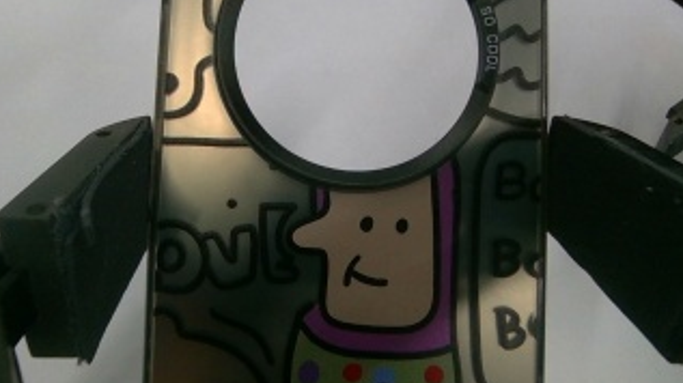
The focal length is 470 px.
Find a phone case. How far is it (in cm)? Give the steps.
Position in the image: (347, 280)
Edges: (156, 136), (544, 139)
Apparent size = √((544 - 156)² + (139 - 136)²) = 388 px
Physical size ≈ 7.1 cm
Depth = focal length × physical size / apparent size = 470 × 7.1 / 388 = 8.6 cm
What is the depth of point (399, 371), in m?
0.085
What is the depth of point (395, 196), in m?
0.085
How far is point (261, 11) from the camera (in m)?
0.229
